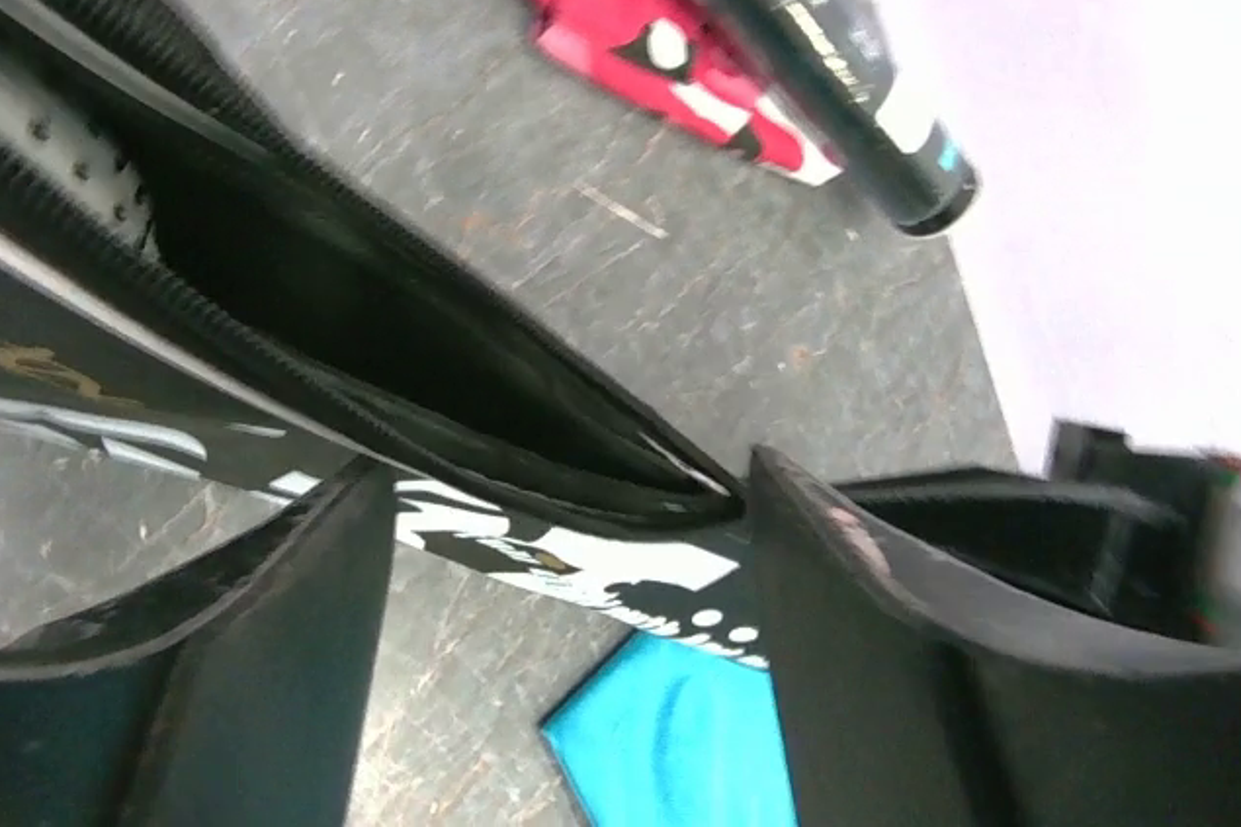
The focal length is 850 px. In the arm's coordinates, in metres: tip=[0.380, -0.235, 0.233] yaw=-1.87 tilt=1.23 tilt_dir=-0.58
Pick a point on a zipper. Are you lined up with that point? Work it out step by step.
Zipper: pixel (638, 509)
Where the gripper would land if it went straight down: (222, 526)
Offset right in the image: about 0.045 m
Offset up in the image: about -0.004 m
Image right, in the arm's axes = (cos(yaw), sin(yaw)) = (cos(-1.87), sin(-1.87)) = (-0.295, -0.956)
Image up, in the arm's axes = (-sin(yaw), cos(yaw)) = (0.956, -0.295)
Move = offset right * image right + offset up * image up = 0.045 * (-0.295, -0.956) + (-0.004) * (0.956, -0.295) = (-0.017, -0.042) m
New position = tip + move = (0.380, -0.235) + (-0.017, -0.042) = (0.363, -0.277) m
Length of the move = sqrt((-0.017)^2 + (-0.042)^2) = 0.045 m
Lined up (within 0.02 m)? 0.045 >= 0.02, so no
